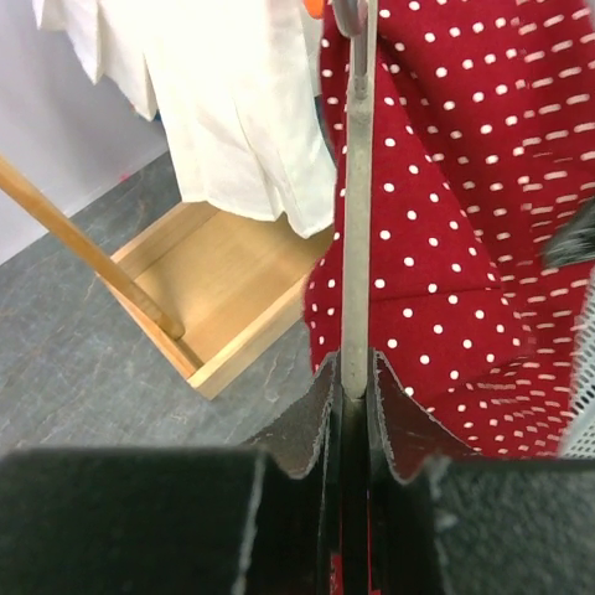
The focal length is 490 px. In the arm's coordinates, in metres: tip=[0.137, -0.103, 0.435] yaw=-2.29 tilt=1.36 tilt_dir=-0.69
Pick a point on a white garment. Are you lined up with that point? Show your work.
White garment: pixel (226, 67)
Going straight down, the gripper lands at: (356, 359)
Gap right in the picture ≈ -0.096 m
Gap up in the picture ≈ 0.235 m
Picture right, in the arm's axes = (cos(yaw), sin(yaw)) = (cos(-2.29), sin(-2.29)) = (-0.659, -0.752)
Picture up, in the arm's axes = (-sin(yaw), cos(yaw)) = (0.752, -0.659)
Move = gap right × picture right + gap up × picture up = -0.096 × (-0.659, -0.752) + 0.235 × (0.752, -0.659) = (0.240, -0.083) m
Goal = tip + move = (0.137, -0.103) + (0.240, -0.083) = (0.377, -0.186) m
Length of the move = √(0.240² + (-0.083)²) = 0.254 m
Lined up (within 0.02 m)? 0.254 ≥ 0.02, so no
